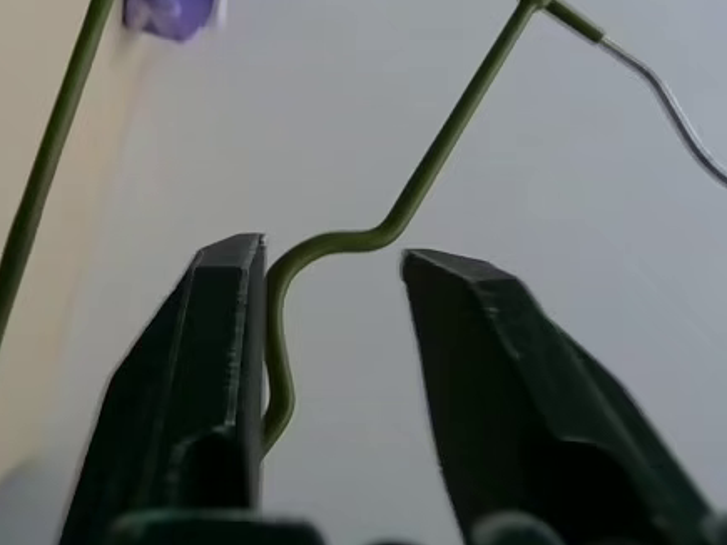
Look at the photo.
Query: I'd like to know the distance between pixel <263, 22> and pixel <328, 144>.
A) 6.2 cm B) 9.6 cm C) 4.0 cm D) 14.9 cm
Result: D) 14.9 cm
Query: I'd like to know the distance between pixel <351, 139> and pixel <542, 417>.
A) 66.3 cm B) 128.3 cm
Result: A) 66.3 cm
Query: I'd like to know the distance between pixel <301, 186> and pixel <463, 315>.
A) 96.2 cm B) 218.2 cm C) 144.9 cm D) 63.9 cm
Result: D) 63.9 cm
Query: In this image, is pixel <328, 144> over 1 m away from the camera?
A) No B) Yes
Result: A) No
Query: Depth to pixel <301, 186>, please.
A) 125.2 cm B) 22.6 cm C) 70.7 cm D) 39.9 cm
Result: C) 70.7 cm
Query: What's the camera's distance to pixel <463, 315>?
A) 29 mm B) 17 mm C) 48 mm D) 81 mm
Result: D) 81 mm
